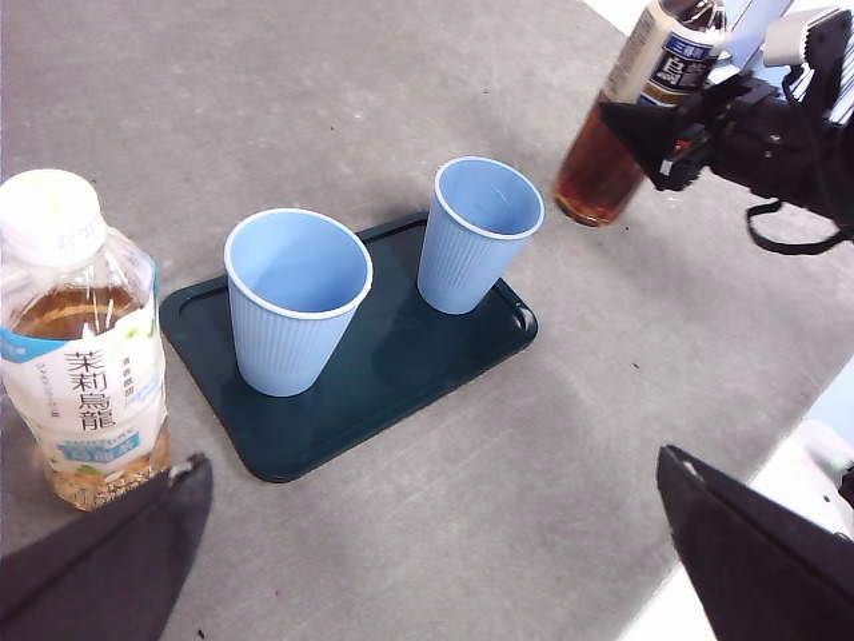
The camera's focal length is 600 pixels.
Q1. how far away is the tray at column 404, row 353 from the camera in this shot
Give it in millimetres. Number only.
A1. 465

Q2. Determine which is closer to the fingertips between the blue cup at column 300, row 270 and the bottle at column 84, row 366.
A2. bottle

Q3. Give me the side offset to the tray at column 404, row 353, measured from the fingertips. Give it in millimetres. Number only. Use signs: + is right.
A3. -26

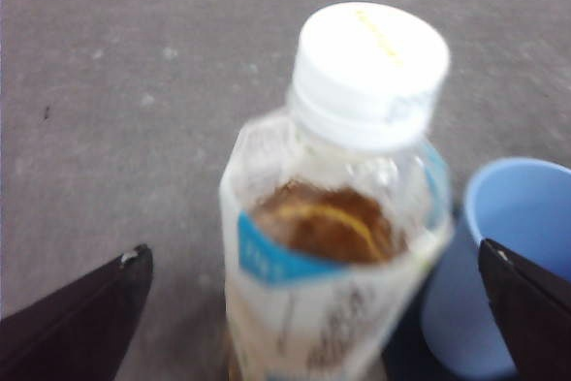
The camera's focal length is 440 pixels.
Q4. how far away is the bottle at column 334, row 199 from the camera in this shot
Give it in millimetres. Number only.
A4. 104

Q5. Give me the side offset to the bottle at column 334, row 199, measured from the fingertips. Give it in millimetres. Number only. Count right as positive.
A5. +3

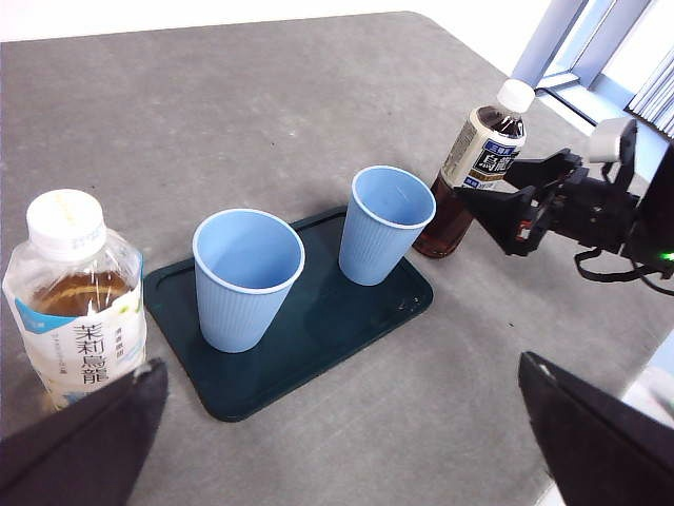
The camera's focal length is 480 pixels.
Q6. how far away is the bottle at column 71, row 284 from the camera in this shot
Give it in millimetres. Number only.
A6. 226

Q7. Give me the side offset to the blue cup at column 249, row 253, measured from the fingertips. Give it in millimetres. Number only. Positive means right.
A7. -83

